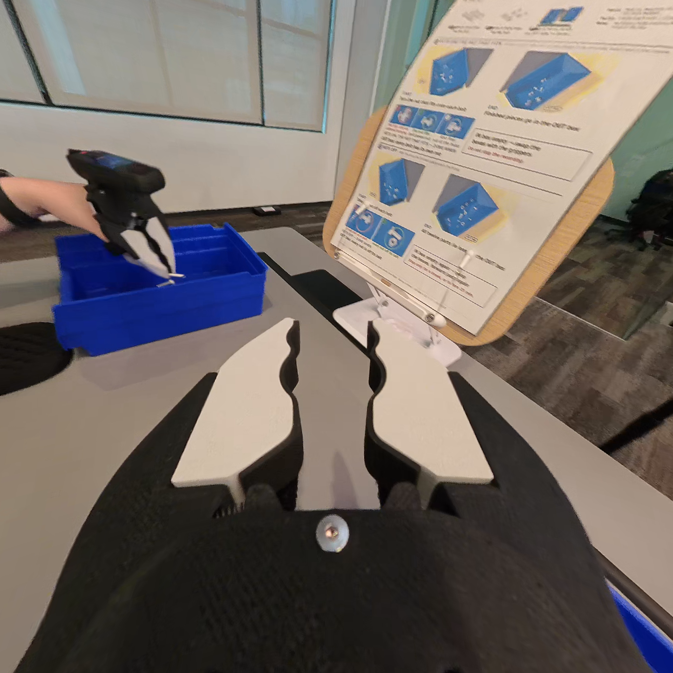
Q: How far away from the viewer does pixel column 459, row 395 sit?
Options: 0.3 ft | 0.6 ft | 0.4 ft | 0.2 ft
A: 0.3 ft
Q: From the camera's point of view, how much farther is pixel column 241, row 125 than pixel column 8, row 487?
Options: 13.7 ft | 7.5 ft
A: 7.5 ft
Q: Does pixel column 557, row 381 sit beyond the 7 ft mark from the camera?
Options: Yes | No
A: No
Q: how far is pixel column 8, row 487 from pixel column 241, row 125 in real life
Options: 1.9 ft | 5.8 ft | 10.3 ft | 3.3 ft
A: 10.3 ft
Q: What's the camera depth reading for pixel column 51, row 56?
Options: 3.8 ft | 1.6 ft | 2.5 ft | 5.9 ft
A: 5.9 ft
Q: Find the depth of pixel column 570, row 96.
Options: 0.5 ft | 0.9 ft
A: 0.9 ft
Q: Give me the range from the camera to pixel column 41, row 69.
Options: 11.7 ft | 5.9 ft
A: 5.9 ft
